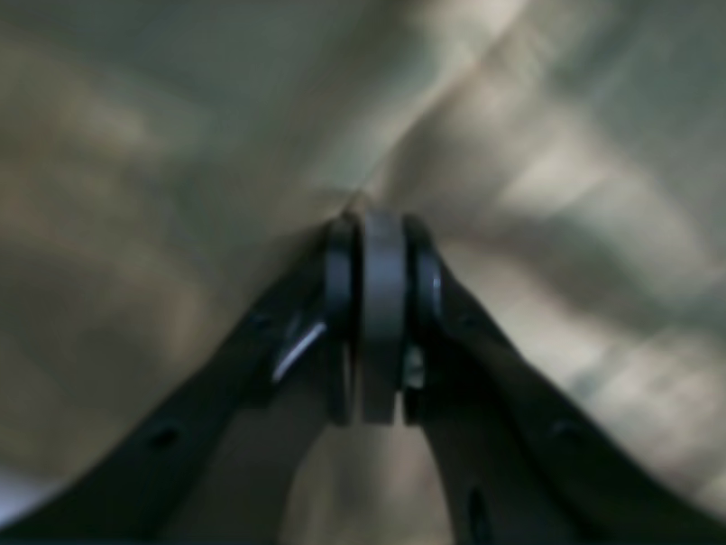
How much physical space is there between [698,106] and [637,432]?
0.112 meters

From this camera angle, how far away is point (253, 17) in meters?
0.110

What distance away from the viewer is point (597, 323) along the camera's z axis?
0.505 feet

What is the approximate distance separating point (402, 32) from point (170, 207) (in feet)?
0.235

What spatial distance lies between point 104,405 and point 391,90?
0.126 m

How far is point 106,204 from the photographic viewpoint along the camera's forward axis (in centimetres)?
12.6

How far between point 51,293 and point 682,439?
21.5 centimetres

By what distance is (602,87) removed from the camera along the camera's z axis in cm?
12.4

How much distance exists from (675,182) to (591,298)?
0.040 meters

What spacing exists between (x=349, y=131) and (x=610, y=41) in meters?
0.068

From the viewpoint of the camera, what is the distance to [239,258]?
5.30 inches

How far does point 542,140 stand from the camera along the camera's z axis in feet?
0.422

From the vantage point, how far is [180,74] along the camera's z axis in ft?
0.374

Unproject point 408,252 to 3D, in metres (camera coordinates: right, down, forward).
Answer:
(0.009, -0.004, 0.097)

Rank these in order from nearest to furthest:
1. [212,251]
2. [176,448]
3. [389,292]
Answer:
1. [176,448]
2. [389,292]
3. [212,251]

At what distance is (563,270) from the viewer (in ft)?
0.476

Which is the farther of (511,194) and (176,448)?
(511,194)

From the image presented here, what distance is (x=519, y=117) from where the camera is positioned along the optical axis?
0.126 m

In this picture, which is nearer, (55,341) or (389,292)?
(389,292)

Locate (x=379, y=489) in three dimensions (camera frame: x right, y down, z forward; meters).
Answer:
(0.006, 0.076, 0.171)

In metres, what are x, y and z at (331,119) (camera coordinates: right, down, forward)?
(-0.008, -0.037, 0.121)

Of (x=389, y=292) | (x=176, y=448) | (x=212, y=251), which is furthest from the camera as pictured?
(x=212, y=251)
